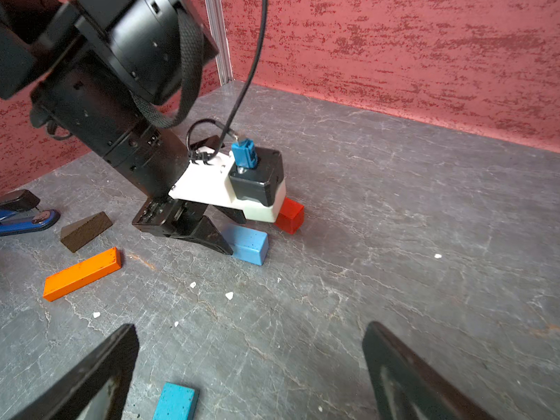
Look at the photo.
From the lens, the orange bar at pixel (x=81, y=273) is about 30.4 cm away.
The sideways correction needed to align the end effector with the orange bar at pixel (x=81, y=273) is 21.5 cm left.
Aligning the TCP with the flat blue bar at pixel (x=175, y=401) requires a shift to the left.
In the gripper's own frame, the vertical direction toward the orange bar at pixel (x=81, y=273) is down.
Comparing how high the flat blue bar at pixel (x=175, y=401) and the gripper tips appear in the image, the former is lower.
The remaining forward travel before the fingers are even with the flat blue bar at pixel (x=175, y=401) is 4.5 cm.
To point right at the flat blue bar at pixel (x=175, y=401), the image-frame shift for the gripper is down.
